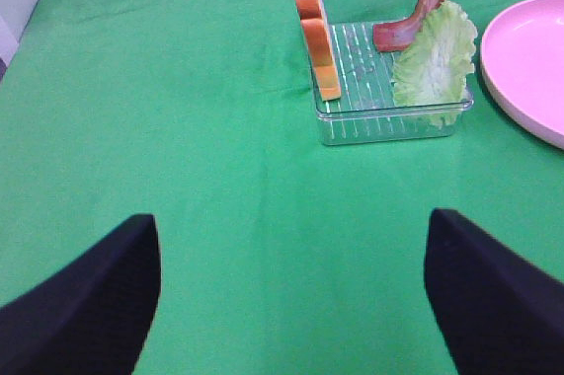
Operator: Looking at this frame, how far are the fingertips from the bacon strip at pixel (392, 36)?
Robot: 44.2 centimetres
